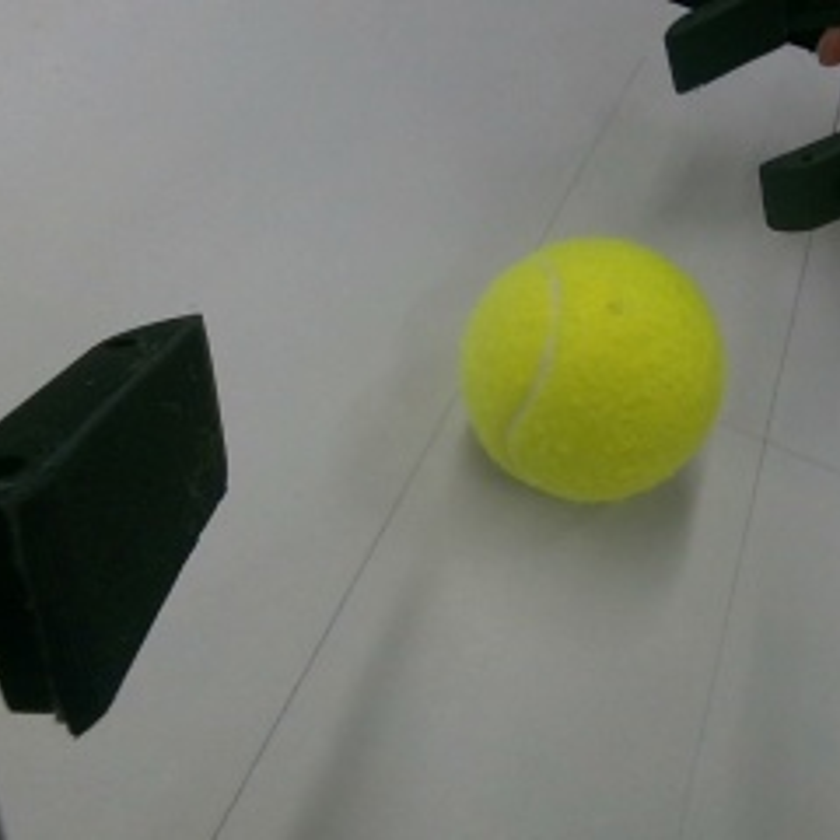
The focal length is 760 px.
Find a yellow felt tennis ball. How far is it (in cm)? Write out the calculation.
Pixel: (593, 344)
Opposite edges: (463, 369), (722, 369)
Apparent size = 722 - 463 = 259 px
Physical size ≈ 6.1 cm
Distance = focal length · physical size / apparent size = 760 · 6.1 / 259 = 17.9 cm
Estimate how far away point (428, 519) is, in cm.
20.1
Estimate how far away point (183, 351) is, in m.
0.088
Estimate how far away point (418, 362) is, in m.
0.229
